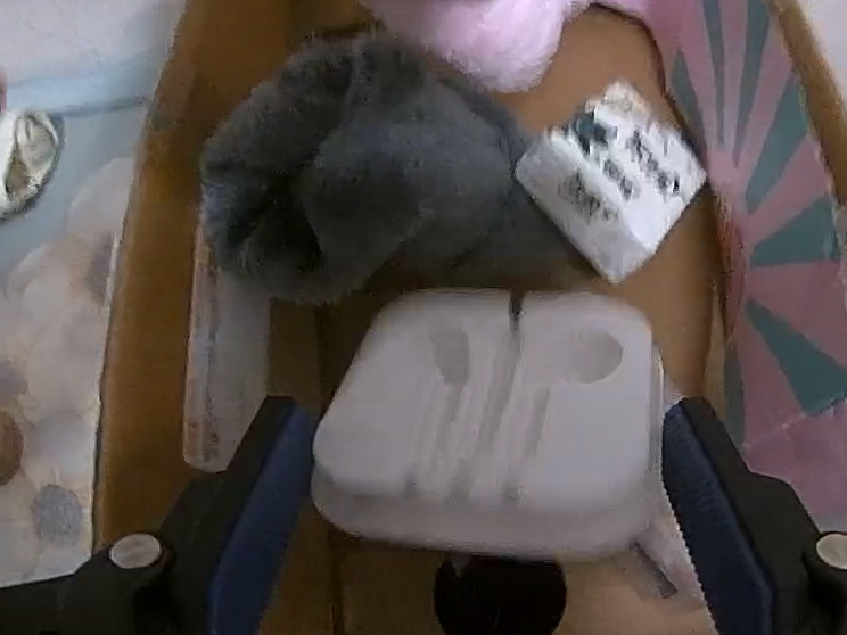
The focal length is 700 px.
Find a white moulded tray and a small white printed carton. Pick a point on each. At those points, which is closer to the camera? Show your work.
White moulded tray: at (480, 413), depth ≈ 11.1 cm
Small white printed carton: at (613, 173), depth ≈ 19.5 cm
Depths: 11.1 < 19.5
Closer to the camera: white moulded tray
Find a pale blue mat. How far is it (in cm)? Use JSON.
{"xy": [24, 278], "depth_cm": 25.9}
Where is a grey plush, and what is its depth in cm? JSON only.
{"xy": [344, 186], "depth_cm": 15.4}
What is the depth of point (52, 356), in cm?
24.0
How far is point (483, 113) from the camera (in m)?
0.181
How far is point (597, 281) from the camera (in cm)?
22.2
